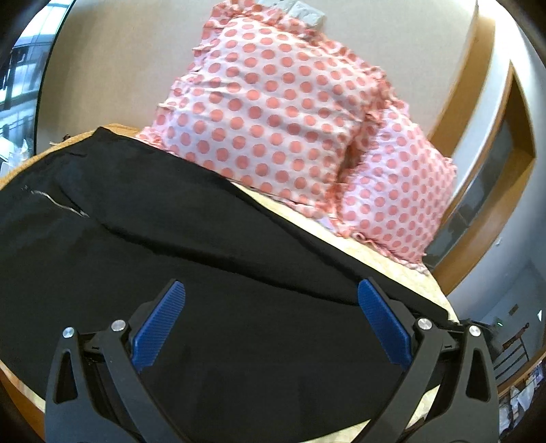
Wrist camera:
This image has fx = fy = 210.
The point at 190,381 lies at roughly 123 mm from the camera.
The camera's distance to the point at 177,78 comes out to 391 mm.
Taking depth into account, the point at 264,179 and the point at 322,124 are 182 mm apart.
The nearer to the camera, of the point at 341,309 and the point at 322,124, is the point at 341,309.
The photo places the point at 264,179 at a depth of 443 mm.
